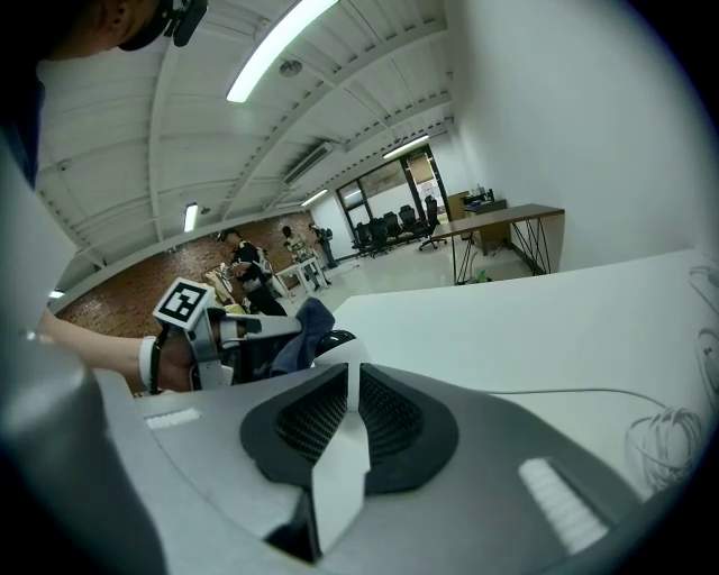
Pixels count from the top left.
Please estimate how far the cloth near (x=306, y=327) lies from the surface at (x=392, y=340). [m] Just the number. 0.18
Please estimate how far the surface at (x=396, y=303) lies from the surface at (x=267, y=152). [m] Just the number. 3.02
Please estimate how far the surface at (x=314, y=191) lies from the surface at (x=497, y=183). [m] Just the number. 4.80
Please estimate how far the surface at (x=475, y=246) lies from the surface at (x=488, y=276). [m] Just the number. 1.19
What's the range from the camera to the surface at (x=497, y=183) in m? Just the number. 1.82
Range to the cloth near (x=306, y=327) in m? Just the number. 0.23
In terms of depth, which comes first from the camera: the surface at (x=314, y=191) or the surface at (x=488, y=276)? surface at (x=488, y=276)
